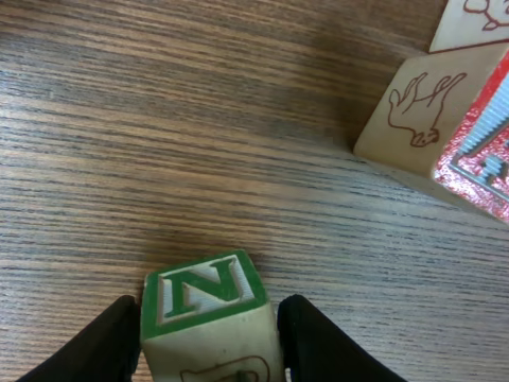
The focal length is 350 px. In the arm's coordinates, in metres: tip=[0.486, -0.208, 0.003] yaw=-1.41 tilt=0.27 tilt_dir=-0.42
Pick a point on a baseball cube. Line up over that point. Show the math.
Baseball cube: at (208, 317)
Going straight down, the gripper lands at: (212, 313)
Error right in the picture ≈ -0.003 m
Error up in the picture ≈ 0.012 m
Picture right, in the arm's axes = (cos(yaw), sin(yaw)) = (cos(-1.41), sin(-1.41)) = (0.160, -0.987)
Picture up, in the arm's axes = (-sin(yaw), cos(yaw)) = (0.987, 0.160)
Move = error right × picture right + error up × picture up = -0.003 × (0.160, -0.987) + 0.012 × (0.987, 0.160) = (0.011, 0.005) m
Target = tip + move = (0.486, -0.208) + (0.011, 0.005) = (0.497, -0.203) m
Distance to move = √(0.011² + 0.005²) = 0.012 m
Lined up already (within 0.02 m)? 0.012 < 0.02, so yes
